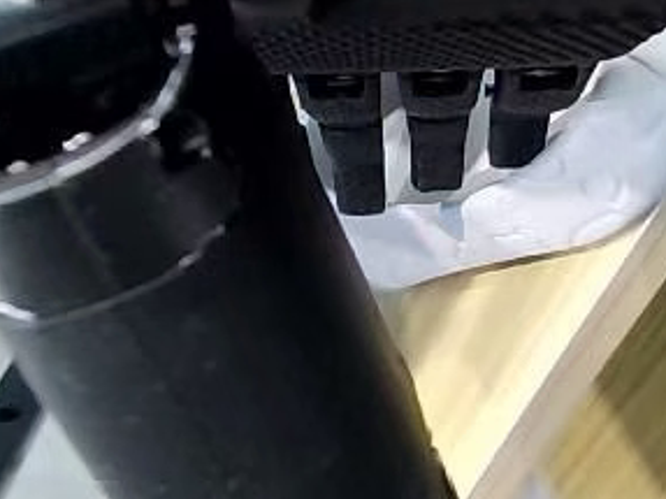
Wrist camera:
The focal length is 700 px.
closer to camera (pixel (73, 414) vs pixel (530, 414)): pixel (73, 414)
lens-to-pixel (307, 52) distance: 2.7 inches
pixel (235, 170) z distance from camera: 2.5 inches
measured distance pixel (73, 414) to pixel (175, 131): 1.3 inches
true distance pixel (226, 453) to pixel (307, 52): 1.7 inches
